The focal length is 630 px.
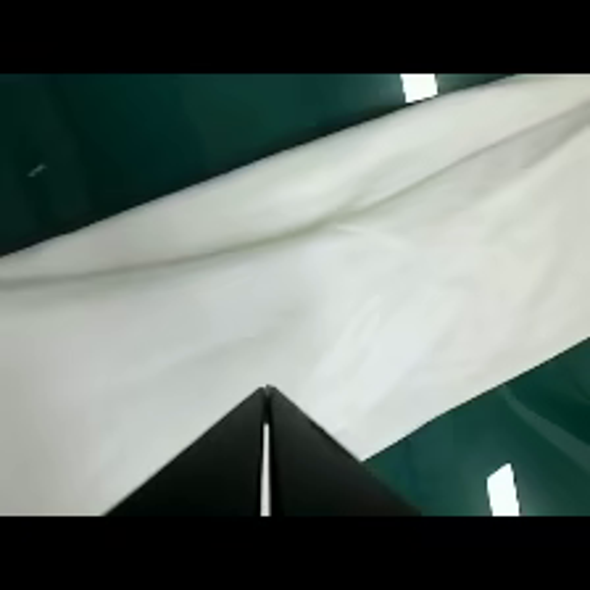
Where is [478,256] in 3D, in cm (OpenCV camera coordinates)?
(10.9, -2.6, 34.0)

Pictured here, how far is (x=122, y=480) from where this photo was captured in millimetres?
266

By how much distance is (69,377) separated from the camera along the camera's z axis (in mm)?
252

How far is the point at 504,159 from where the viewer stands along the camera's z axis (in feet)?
1.12

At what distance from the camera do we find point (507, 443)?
37.0 cm

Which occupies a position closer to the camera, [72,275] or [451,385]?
[72,275]

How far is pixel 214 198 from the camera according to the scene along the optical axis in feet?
0.89

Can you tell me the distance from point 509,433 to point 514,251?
0.11 meters

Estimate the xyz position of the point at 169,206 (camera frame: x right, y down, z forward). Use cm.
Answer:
(-4.4, -4.1, 26.3)

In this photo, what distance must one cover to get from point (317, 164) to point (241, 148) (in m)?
0.04

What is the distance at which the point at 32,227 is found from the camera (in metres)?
0.24

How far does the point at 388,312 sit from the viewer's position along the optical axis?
1.046 ft

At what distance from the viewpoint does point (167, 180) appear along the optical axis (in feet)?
0.86

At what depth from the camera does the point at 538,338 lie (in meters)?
0.37

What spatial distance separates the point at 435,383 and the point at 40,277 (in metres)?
0.21

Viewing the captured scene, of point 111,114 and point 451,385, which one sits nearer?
point 111,114

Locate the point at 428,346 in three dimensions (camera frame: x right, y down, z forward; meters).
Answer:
(0.081, 0.022, 0.333)

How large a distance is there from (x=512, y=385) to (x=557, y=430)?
5.2 centimetres

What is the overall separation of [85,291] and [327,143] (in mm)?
127

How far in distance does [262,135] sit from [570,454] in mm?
280
